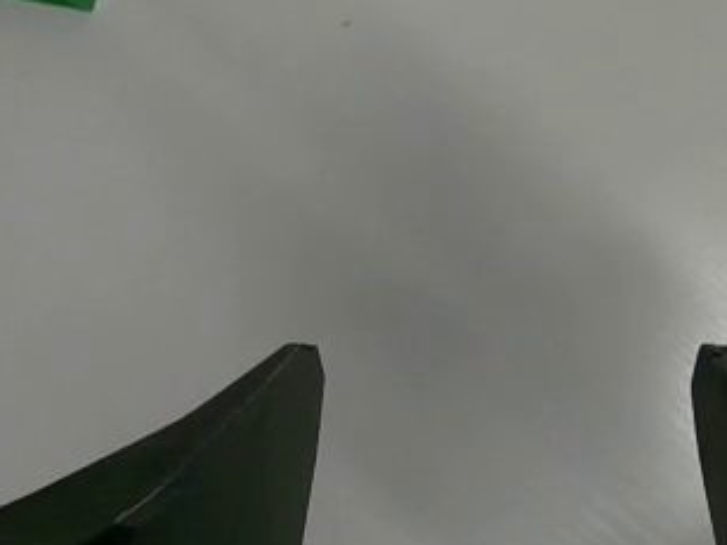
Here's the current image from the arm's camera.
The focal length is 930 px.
> How far does point 680,187 lie from the point of view of this shot (cm)?
It's about 32 cm away.
> Tell me the distance from the viewpoint to point 388,88. Report lengths in cm.
Somewhere near 35 cm.
> What is the distance between the camera and point 208,451 (cm)?
The depth is 10 cm.
> What's the z-distance of point 86,357 from the camera (cm)?
Point 86,357 sits about 37 cm away.
> Straight-line distance, point 218,126 to point 680,187 (cm)?
Just about 17 cm.
> Tell me how far into the scene point 218,104 sits, measured from the camera. Report lengths in cm.
Its depth is about 36 cm.
> How far does point 633,463 lie from the point of view of this shot (cm)?
It's roughly 32 cm from the lens.
